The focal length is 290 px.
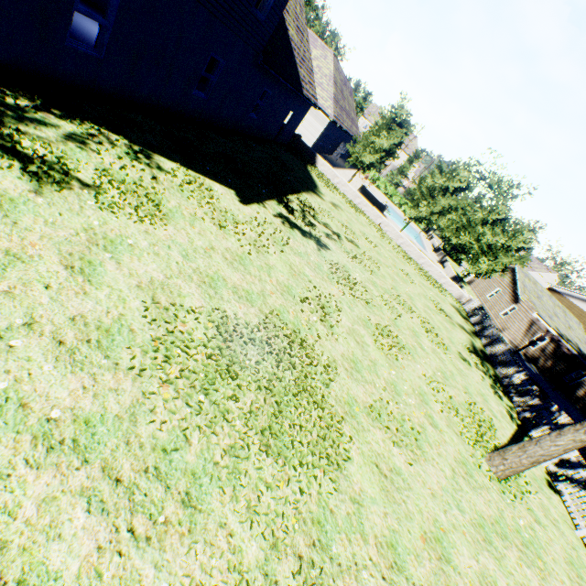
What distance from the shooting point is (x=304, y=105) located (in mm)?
20719

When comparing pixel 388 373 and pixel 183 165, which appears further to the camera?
pixel 183 165

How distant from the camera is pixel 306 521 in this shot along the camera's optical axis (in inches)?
159

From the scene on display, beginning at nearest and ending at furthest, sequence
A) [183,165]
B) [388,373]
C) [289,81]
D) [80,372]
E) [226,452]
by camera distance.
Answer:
1. [80,372]
2. [226,452]
3. [388,373]
4. [183,165]
5. [289,81]

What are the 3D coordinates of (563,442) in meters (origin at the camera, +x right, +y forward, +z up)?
(6.97, 7.55, -3.86)

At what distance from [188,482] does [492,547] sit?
687 cm

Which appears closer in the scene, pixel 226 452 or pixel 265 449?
pixel 226 452

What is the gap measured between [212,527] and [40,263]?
4122 millimetres

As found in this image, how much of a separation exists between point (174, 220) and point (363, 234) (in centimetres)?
1429

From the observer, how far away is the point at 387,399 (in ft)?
24.6

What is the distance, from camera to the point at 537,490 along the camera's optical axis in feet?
31.4

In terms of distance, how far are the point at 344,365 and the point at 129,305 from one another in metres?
4.97

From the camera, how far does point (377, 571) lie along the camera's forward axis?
4.21 meters

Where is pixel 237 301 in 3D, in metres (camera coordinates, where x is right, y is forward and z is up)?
(-1.19, 6.29, -0.19)

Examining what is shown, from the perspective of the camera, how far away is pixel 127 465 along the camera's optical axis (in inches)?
126

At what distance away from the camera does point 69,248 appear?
179 inches

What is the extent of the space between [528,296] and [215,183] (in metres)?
32.6

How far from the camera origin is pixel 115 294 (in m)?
4.53

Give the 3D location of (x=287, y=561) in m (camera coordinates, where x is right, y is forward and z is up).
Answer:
(-0.07, 3.56, -3.27)

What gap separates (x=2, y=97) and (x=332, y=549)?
32.6 ft

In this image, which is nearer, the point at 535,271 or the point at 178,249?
the point at 178,249

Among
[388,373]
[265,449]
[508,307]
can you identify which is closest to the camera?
[265,449]

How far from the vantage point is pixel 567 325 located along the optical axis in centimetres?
3130
